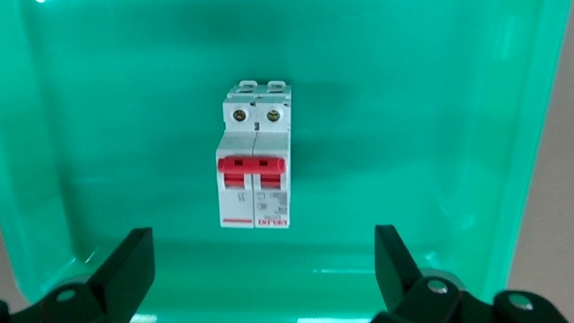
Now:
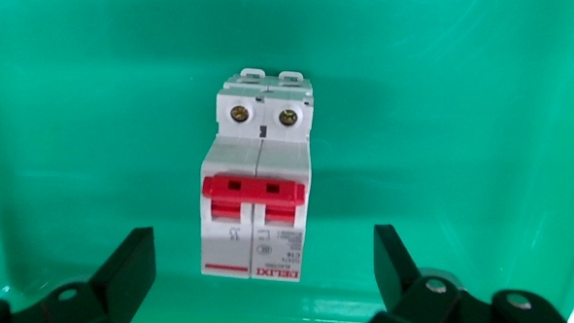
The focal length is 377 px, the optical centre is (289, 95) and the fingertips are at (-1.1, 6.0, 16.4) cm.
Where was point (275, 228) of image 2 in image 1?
[268, 191]
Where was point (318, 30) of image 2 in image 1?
[295, 47]
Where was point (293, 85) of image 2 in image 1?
[277, 91]
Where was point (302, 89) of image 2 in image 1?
[283, 94]
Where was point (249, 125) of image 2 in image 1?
[246, 122]
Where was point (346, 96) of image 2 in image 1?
[319, 95]
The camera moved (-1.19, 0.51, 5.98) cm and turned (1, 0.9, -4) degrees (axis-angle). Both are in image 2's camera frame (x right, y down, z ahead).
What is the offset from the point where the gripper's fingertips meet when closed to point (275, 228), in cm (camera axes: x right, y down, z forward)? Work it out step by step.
Match in image 1: (268, 191)
Lens distortion: small
Corrected for the turn = (268, 191) rotated by (-1, -0.9, 4) degrees = (255, 196)
Parallax in y = 196 - 228 = -32 px
Pixels from centre = 196 - 95 = 101 px
Depth = (focal length * move down - pixels from centre * move ahead) / parallax = (377 * 0.51 - 101 * 5.98) / (-32) = (192.27 - 603.98) / (-32) = -411.71 / (-32) = 12.9 cm
Right of the camera = (x - centre x) * depth / focal length = (275 - 289) * 12.9 / 377 = -0.5 cm
Down from the camera = (y - centre y) * depth / focal length = (228 - 95) * 12.9 / 377 = 4.6 cm
Offset = (right, down, depth) - fingertips = (-0.5, 4.6, 12.9) - (-1.1, 6.0, 16.4) = (0.6, -1.4, -3.5) cm
Between the fingers? maybe
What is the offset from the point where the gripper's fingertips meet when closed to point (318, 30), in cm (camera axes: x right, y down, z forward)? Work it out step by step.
Match in image 1: (295, 47)
Lens distortion: small
Corrected for the turn = (295, 47) rotated by (-1, -0.9, 4) degrees = (292, 54)
Parallax in x = 292 - 318 = -26 px
Pixels from centre = 292 - 289 = 3 px
Depth = (focal length * move right - pixels from centre * move ahead) / parallax = (377 * (-1.19) - 3 * 5.98) / (-26) = (-448.63 - 17.94) / (-26) = -466.57 / (-26) = 17.9 cm
Right of the camera = (x - centre x) * depth / focal length = (318 - 289) * 17.9 / 377 = 1.4 cm
Down from the camera = (y - centre y) * depth / focal length = (30 - 95) * 17.9 / 377 = -3.1 cm
Offset = (right, down, depth) - fingertips = (1.4, -3.1, 17.9) - (-1.1, 6.0, 16.4) = (2.5, -9.1, 1.5) cm
Between the fingers? no
